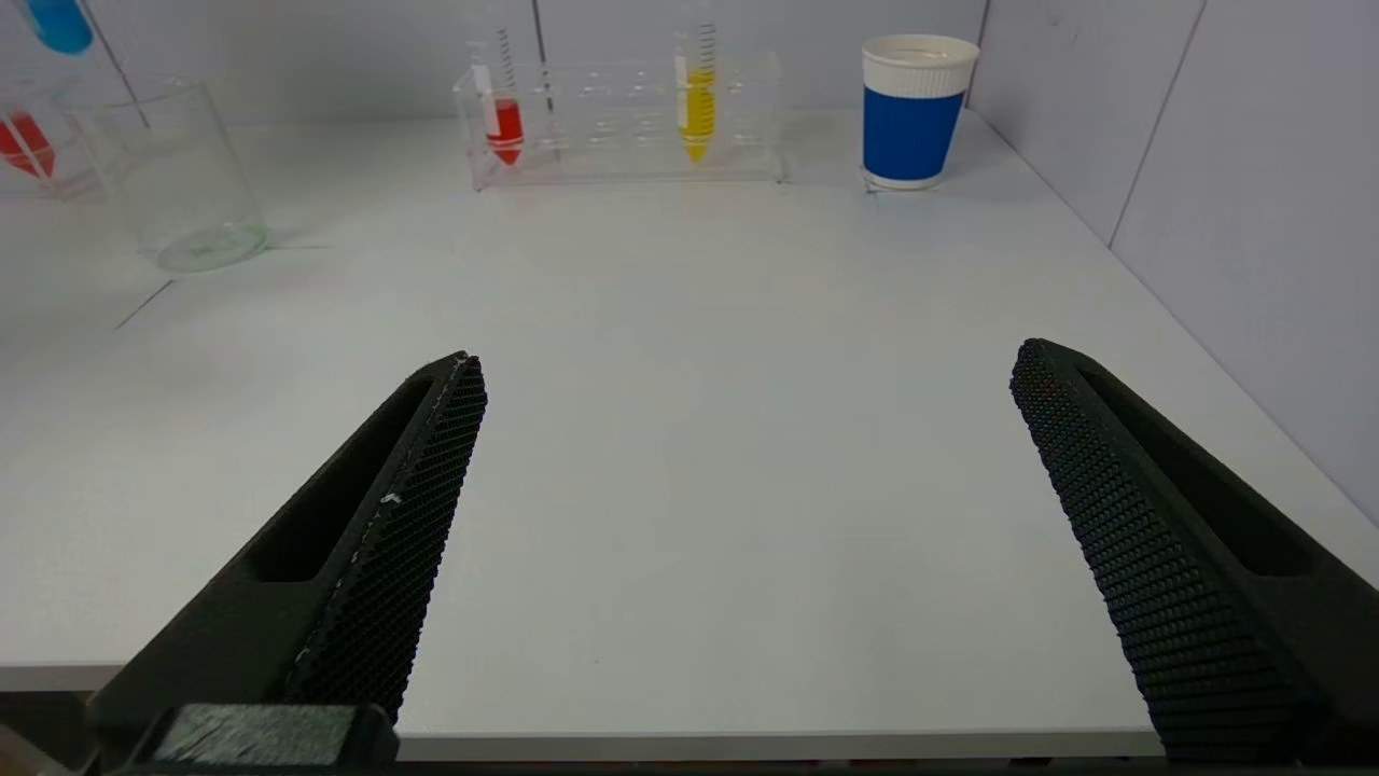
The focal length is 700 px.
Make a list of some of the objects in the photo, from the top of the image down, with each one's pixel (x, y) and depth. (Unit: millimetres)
- tube with yellow liquid: [696, 66]; 504 mm
- tube with red liquid: [492, 66]; 490 mm
- blue paper cup: [916, 85]; 458 mm
- clear test tube rack: [617, 121]; 619 mm
- clear glass beaker: [159, 149]; 392 mm

